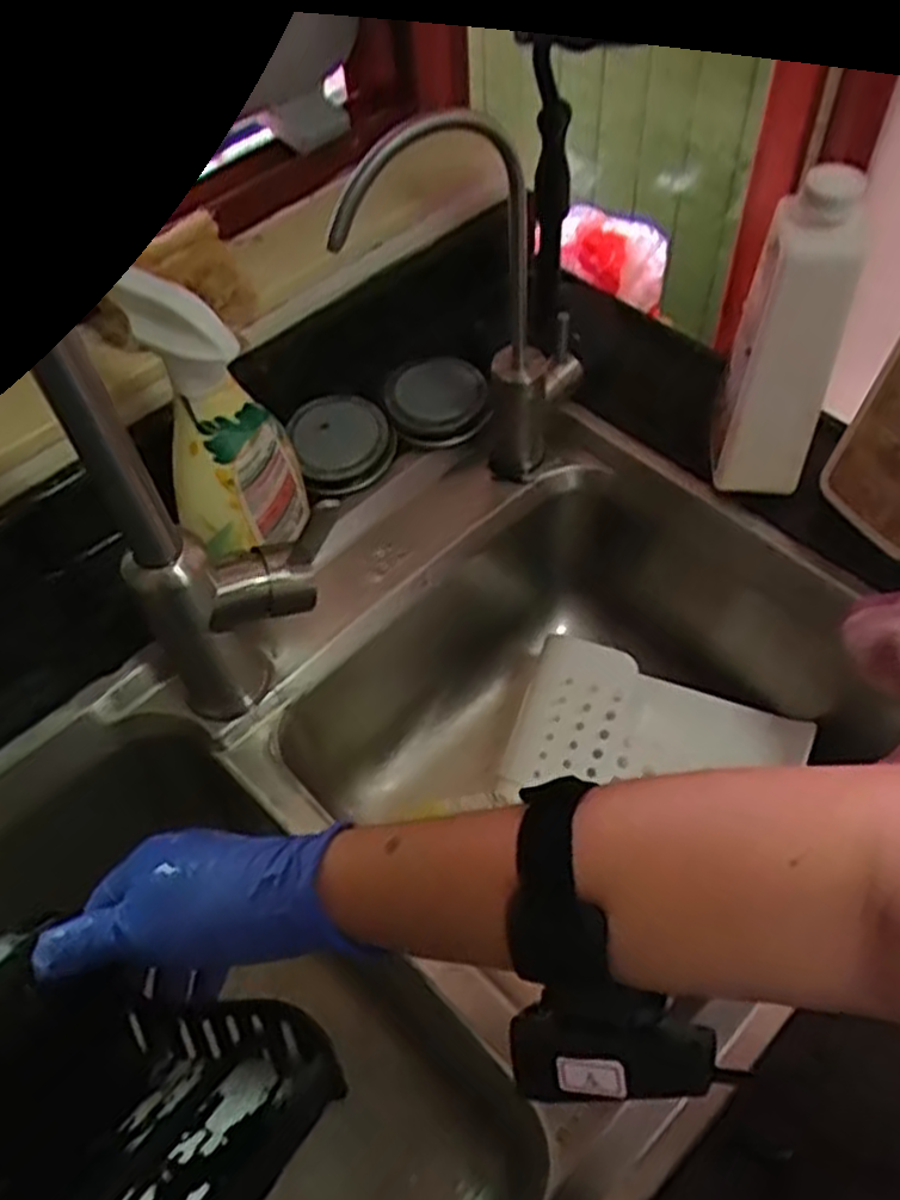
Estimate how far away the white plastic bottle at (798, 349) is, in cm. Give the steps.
Opposite edges: (840, 162), (743, 493)
Actual size ≈ 21.4 cm
Size in the image = √((840 − 743)² + (493 − 162)²) = 345 px
Focal length ≈ 910 px
Distance from the camera = focal length × actual size / size in the image = 910 × 21.4 / 345 = 56.4 cm
